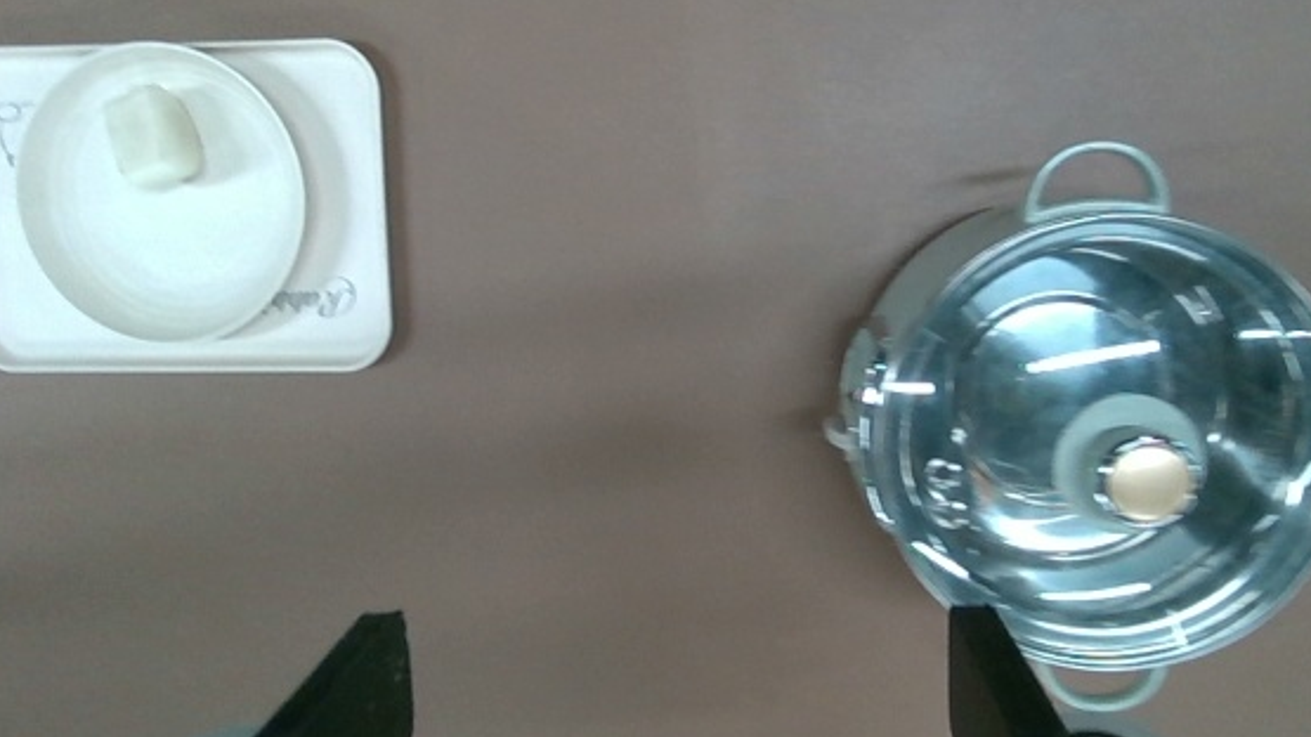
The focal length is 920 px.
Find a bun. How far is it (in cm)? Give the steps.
Location: (157, 140)
Edge pixels: (137, 87), (170, 188)
Apparent size = sqrt((170 - 137)**2 + (188 - 87)**2) = 106 px
Actual size ~ 6.7 cm
Depth = focal length * actual size / apparent size = 920 * 6.7 / 106 = 58.2 cm
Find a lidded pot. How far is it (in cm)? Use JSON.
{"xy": [1113, 457], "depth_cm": 42.0}
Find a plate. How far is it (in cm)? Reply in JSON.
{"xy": [98, 244], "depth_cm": 62.1}
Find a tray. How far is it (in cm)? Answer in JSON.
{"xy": [334, 194], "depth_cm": 60.9}
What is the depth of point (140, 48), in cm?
59.7
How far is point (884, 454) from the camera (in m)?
0.480
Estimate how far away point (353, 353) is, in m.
0.618
